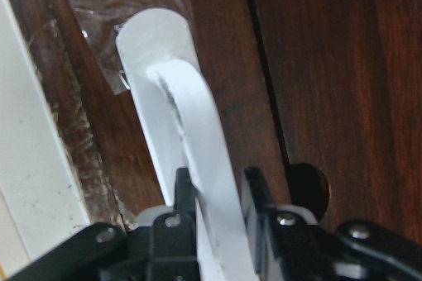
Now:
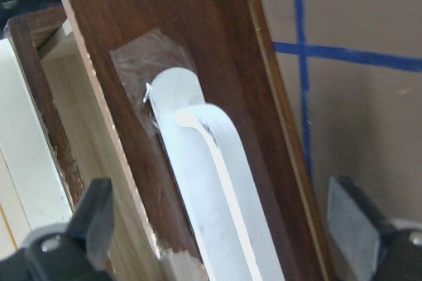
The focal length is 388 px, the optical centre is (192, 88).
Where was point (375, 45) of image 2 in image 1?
out of view
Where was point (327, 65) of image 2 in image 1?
out of view
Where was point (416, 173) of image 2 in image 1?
out of view
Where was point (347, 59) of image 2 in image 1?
out of view
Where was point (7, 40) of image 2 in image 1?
out of view
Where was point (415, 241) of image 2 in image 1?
on the gripper
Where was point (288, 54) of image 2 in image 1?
out of view
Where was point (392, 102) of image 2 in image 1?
out of view
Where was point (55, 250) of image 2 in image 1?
on the gripper
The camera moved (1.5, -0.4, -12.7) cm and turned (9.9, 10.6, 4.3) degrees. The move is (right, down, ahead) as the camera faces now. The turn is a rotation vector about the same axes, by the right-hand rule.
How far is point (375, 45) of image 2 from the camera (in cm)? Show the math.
Match in image 1: out of view, so can't triangulate
Estimated depth ≈ 26.5 cm
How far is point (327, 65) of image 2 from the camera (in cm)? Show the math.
Match in image 1: out of view, so can't triangulate
Estimated depth ≈ 30.7 cm
